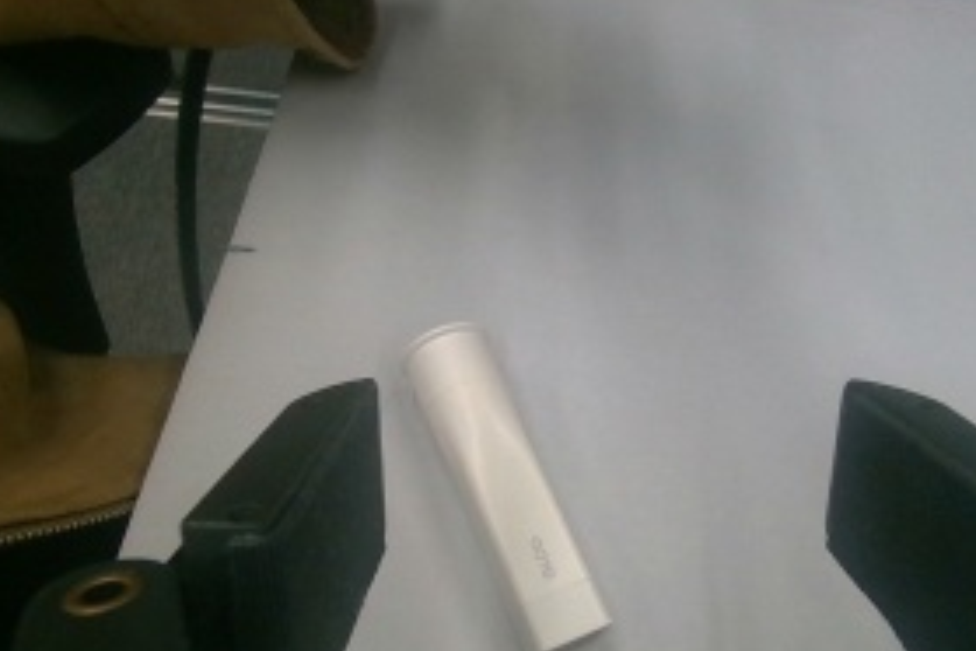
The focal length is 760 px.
Prompt: Would the short white tube go between two walls 4 centimetres apart? True or false?
Response: True.

Prompt: What depth does the camera see the short white tube at? A rough figure will do.
Response: Roughly 19 centimetres.

Prompt: Roughly how long would you say the short white tube is? A rough figure will do.
Response: Roughly 9 centimetres.

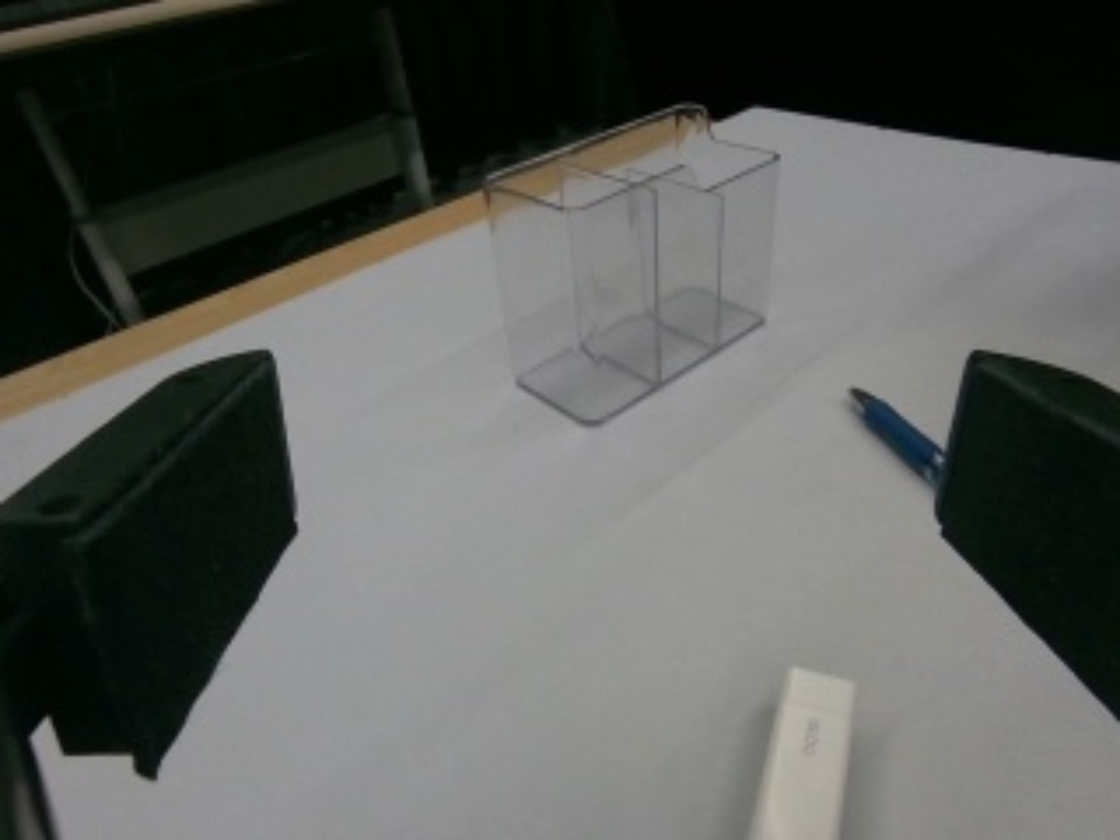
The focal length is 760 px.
Prompt: Would the organizer go between two walls 30 centimetres apart? True or false?
Response: True.

Prompt: What depth does the camera see the organizer at? A rough figure will do.
Response: Roughly 32 centimetres.

